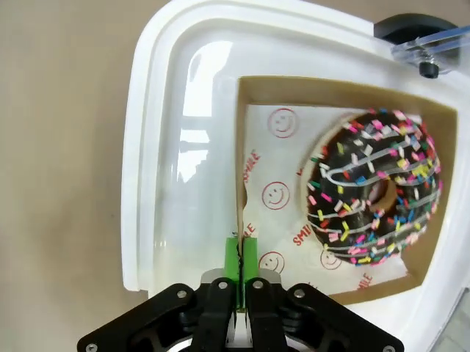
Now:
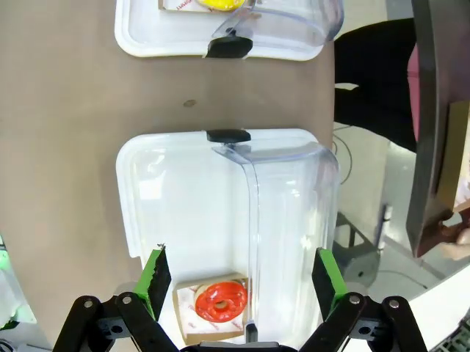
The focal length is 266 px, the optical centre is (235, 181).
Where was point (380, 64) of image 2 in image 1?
out of view
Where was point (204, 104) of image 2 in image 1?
out of view
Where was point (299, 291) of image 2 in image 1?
out of view
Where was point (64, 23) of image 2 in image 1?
out of view
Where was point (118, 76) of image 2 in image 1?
out of view
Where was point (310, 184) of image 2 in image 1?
out of view
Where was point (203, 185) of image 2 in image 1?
hidden
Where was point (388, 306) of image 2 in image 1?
on the gripper
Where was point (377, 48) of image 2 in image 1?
out of view
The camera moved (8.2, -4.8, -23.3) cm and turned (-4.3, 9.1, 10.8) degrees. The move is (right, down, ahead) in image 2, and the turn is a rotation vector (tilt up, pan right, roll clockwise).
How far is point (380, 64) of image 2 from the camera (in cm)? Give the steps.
Match in image 1: out of view, so can't triangulate
Estimated depth ≈ 53.6 cm
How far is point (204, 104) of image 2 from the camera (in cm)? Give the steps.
Match in image 1: out of view, so can't triangulate
Estimated depth ≈ 36.7 cm
